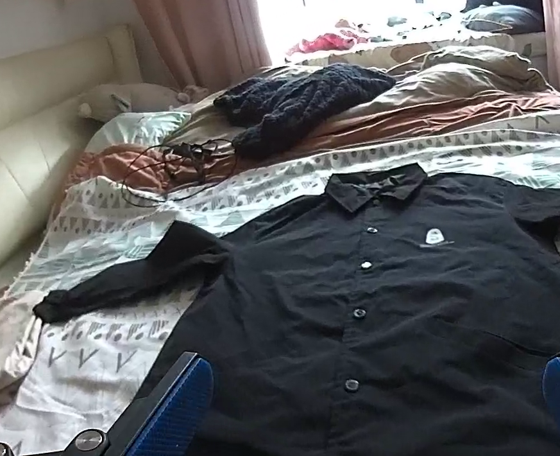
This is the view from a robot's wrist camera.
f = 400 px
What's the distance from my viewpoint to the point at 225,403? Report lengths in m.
0.360

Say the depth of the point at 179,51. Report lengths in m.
1.765

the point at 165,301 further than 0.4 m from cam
Yep.

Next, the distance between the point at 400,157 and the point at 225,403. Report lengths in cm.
67.9

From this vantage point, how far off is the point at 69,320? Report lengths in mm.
636

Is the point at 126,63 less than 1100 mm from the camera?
Nope.

